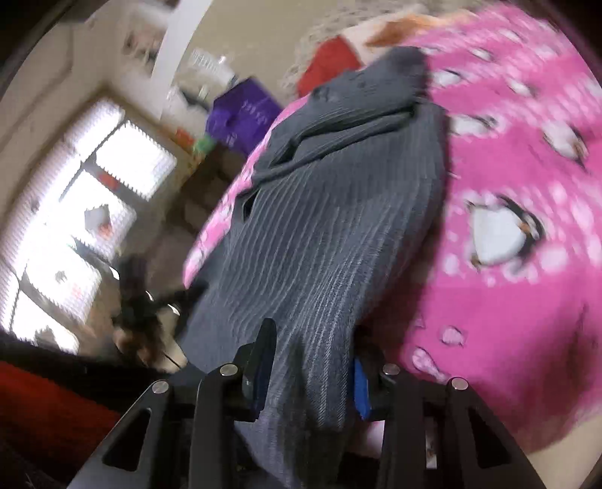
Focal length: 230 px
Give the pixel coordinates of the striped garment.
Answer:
column 320, row 233
